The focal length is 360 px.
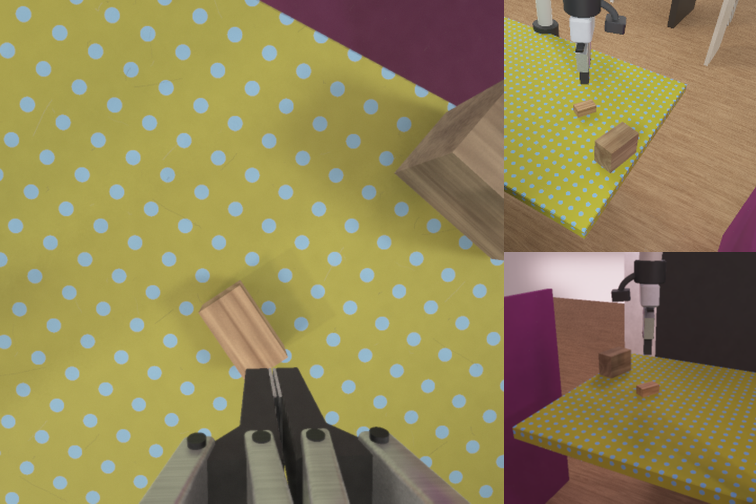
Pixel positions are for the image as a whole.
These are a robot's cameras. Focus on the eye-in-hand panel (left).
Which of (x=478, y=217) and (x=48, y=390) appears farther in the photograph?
(x=48, y=390)

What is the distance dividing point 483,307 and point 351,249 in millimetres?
95

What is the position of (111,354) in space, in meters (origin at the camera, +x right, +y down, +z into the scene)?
(-0.090, 0.066, 0.232)

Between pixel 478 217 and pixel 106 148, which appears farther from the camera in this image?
pixel 106 148

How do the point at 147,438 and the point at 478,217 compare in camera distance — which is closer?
the point at 478,217

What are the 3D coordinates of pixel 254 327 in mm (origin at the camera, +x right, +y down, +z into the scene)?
(2, 44, 211)

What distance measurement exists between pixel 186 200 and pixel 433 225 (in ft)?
0.516

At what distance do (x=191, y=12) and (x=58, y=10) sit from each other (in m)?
0.079

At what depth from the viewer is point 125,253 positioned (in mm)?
228

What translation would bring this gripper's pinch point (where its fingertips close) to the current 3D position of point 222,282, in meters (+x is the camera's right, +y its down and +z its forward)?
(-0.026, -0.033, 0.098)

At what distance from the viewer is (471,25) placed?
0.585 m

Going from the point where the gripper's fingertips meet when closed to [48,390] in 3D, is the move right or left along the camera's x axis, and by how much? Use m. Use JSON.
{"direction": "left", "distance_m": 0.139}

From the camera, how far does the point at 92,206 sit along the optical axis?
22.5 centimetres

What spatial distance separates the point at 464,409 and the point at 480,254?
4.03 inches

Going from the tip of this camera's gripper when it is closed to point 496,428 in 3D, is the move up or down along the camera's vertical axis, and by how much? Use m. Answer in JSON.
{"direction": "down", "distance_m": 0.066}

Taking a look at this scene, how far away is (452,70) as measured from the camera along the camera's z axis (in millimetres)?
706

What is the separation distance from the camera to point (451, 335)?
0.775 feet

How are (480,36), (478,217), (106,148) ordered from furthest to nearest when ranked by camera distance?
(480,36), (106,148), (478,217)

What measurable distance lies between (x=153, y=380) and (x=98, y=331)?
0.047 metres

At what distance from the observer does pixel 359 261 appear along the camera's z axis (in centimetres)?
23.1

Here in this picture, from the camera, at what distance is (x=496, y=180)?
0.165 meters

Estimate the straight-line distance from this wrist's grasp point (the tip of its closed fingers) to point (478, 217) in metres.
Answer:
0.151

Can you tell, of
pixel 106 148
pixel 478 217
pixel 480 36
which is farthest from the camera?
pixel 480 36

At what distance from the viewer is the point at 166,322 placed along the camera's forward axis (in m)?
0.232

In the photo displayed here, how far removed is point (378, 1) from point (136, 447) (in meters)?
0.748

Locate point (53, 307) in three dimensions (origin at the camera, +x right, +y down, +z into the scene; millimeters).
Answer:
(-126, 36, 230)

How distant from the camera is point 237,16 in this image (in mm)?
219
